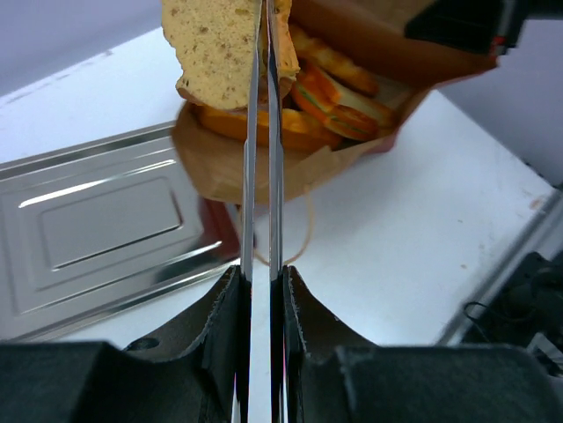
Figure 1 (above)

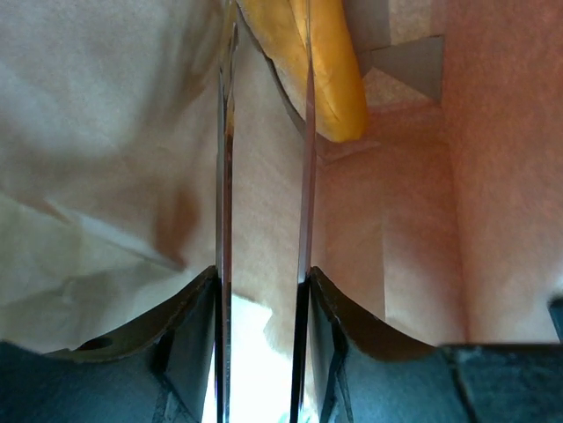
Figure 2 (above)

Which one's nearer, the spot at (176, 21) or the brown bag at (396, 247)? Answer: the spot at (176, 21)
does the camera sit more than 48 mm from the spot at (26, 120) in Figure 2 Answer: yes
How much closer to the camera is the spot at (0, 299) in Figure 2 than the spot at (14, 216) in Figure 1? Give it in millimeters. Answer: 346 mm
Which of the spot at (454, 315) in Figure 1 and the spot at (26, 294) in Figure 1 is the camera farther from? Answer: the spot at (454, 315) in Figure 1
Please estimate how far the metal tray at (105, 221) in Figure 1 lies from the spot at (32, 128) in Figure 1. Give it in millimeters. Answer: about 198 mm
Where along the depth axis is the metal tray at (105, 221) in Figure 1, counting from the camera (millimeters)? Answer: about 470 mm
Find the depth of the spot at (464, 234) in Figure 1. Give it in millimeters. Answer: about 544 mm
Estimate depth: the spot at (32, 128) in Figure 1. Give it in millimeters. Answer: about 512 mm
